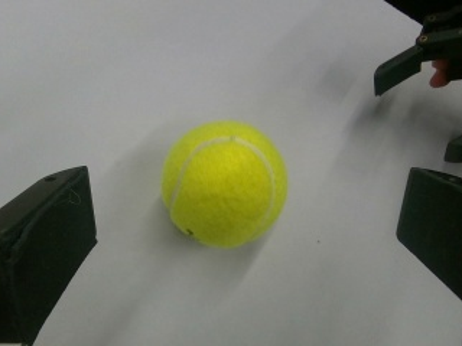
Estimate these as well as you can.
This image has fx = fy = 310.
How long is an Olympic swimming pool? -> An Olympic swimming pool is 50 metres long.
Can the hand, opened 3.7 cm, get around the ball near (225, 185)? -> No
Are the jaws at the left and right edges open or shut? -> Open, wide apart
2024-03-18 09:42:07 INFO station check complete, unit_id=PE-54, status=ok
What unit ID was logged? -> The logged unit ID is PE-54.
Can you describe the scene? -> A bright yellow-green tennis ball rests on a plain, pale surface. Dark gripper jaws show at the left and right edges, and another dark, jointed object pokes in at the top right.
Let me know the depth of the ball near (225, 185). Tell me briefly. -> I'd say 13.5 cm.
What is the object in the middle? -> It is a tennis ball.
